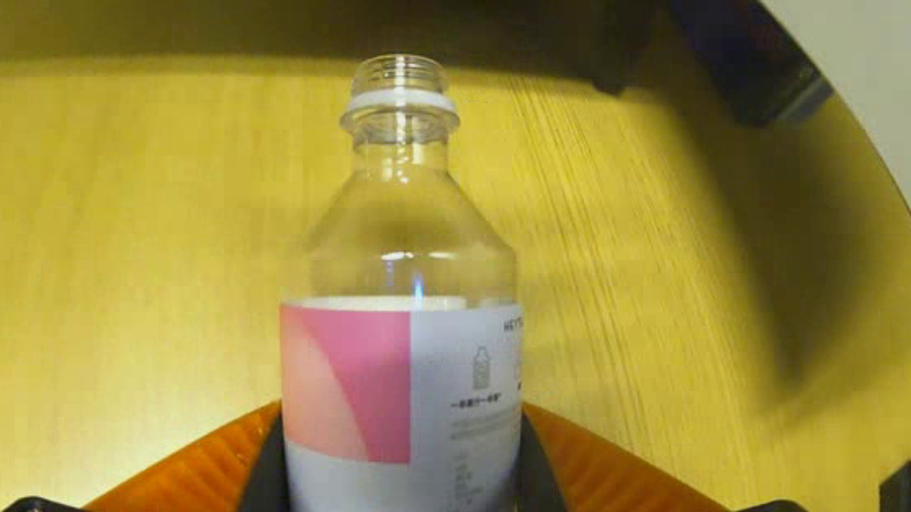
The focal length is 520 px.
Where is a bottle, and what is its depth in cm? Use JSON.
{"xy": [396, 314], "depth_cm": 10.7}
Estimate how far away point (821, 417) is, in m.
0.18
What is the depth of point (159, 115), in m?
0.21
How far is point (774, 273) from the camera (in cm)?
22.8
